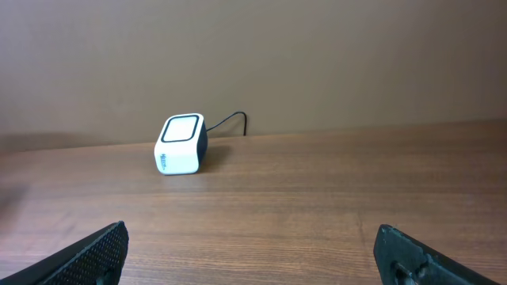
1. Measure the gap from the fingertips to the white barcode scanner seen at (x=182, y=142). Report lengths in centimetres. Digits only.
43.2
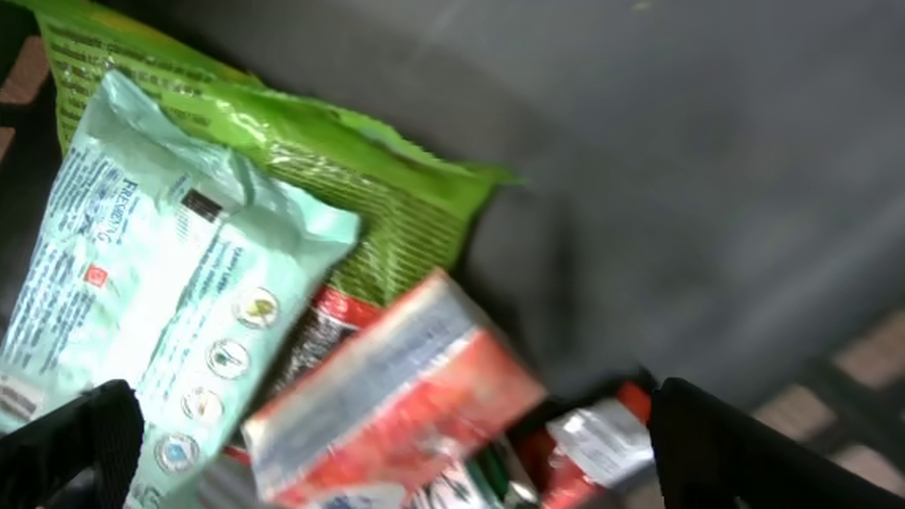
2. Measure the gap from the fingertips to the pale mint packet seen at (x=187, y=248). Report lengths in centimetres. Digits only.
7.3
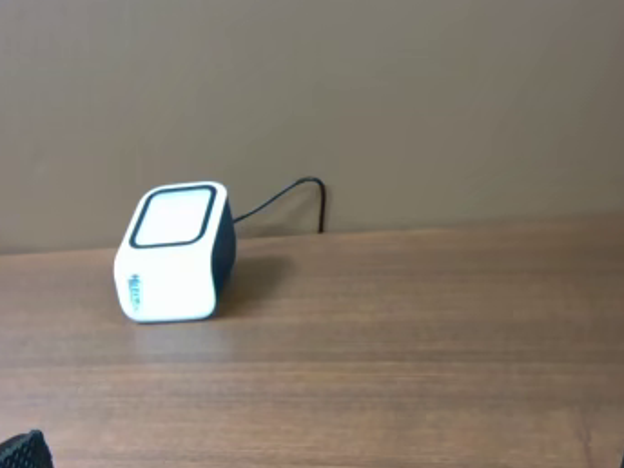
3. Measure the gap from the fingertips to the white barcode scanner seen at (x=176, y=253). Report lengths in centimetres. Digits only.
42.7
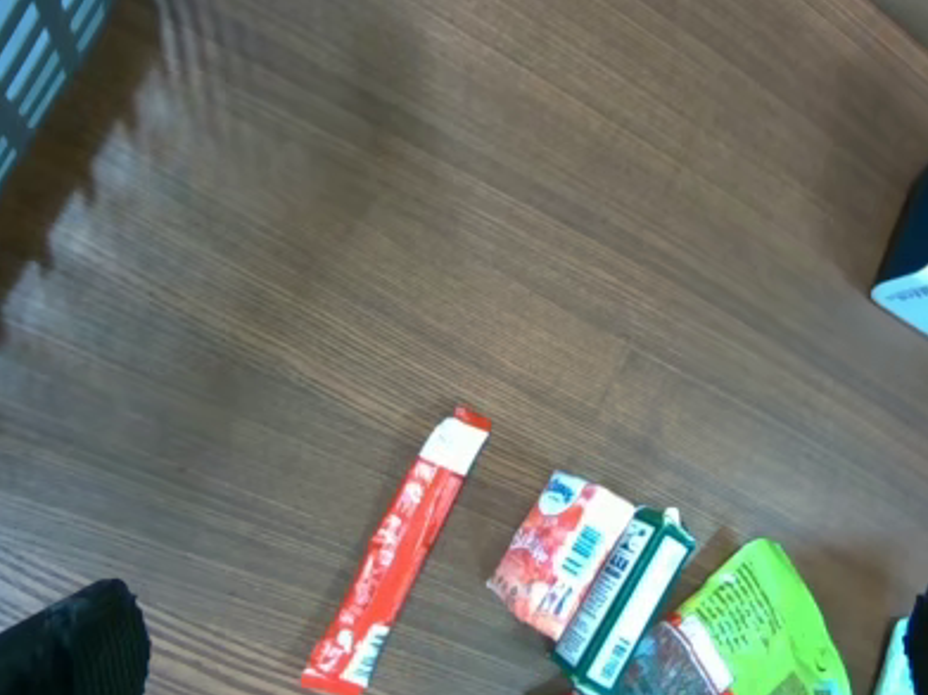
4. Measure the gap from the fingertips to the long red packet seen at (x=342, y=662). Report lengths in centimetres. Digits only.
31.6
